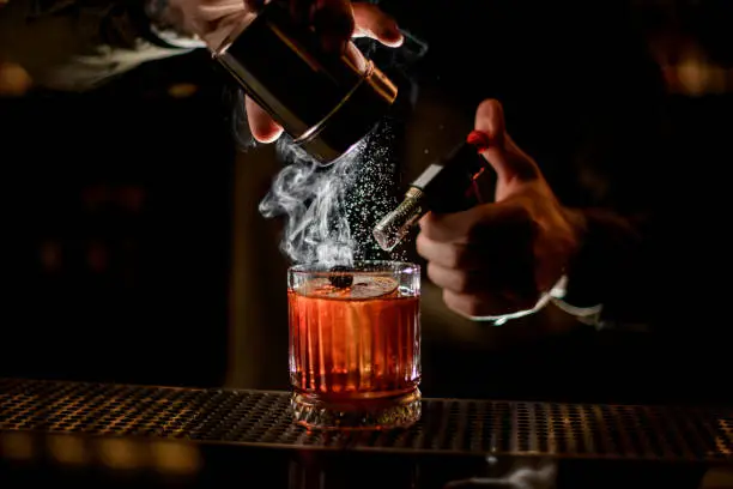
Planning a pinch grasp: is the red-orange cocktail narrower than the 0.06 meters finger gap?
no
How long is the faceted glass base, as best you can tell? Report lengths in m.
~0.077 meters
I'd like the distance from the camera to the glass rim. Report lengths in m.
~0.765 meters
